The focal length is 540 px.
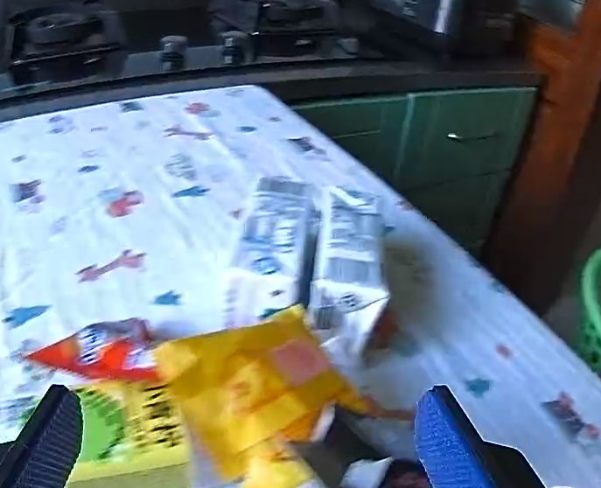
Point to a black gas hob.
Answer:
(158, 38)

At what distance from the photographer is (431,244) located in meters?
0.452

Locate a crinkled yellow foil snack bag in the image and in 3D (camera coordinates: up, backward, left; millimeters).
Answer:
(255, 388), at (-58, -210, 18)

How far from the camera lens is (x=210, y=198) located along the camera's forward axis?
0.466m

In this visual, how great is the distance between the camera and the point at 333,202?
358mm

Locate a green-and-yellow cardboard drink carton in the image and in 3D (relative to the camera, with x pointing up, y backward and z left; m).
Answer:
[123,441], at (-0.087, -0.218, 0.077)

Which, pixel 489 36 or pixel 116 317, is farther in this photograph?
pixel 489 36

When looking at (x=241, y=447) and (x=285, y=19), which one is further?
(x=285, y=19)

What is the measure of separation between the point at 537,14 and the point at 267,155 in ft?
3.279

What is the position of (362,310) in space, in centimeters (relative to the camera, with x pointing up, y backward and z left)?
(-3.7, -30.2, -3.5)

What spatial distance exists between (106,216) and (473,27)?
85.5cm

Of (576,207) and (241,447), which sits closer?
(241,447)

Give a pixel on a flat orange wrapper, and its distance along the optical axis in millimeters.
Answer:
(97, 349), 236 millimeters

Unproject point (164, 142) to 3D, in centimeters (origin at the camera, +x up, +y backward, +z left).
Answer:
(10.6, -54.1, 14.0)

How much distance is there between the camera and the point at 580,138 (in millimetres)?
1094

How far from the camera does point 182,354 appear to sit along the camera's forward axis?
0.685 ft

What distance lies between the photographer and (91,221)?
41.7 cm

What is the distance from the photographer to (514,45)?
117.5 cm

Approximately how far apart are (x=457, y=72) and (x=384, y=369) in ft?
2.599

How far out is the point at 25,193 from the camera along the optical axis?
43.9cm

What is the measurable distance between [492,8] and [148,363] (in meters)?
1.024
